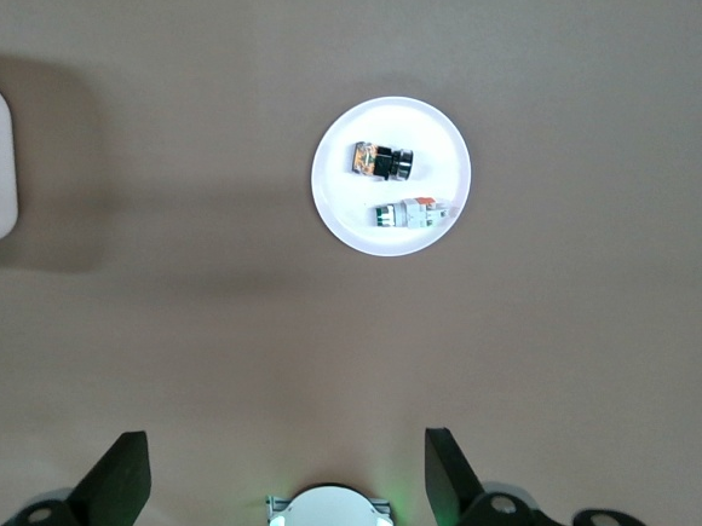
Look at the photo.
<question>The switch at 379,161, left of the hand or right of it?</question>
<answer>Right.</answer>
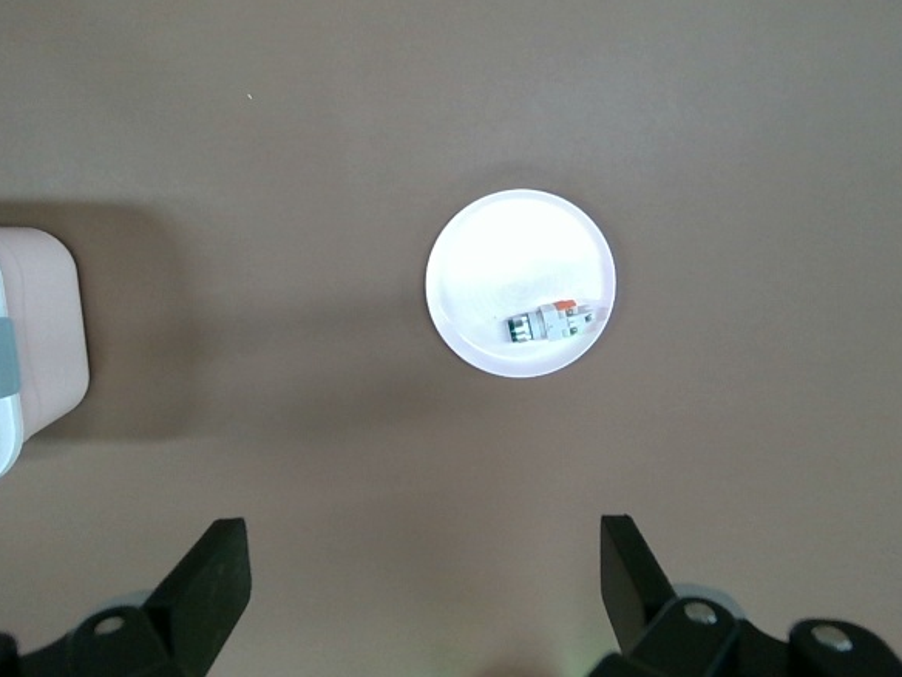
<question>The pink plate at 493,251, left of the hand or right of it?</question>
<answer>Right.</answer>
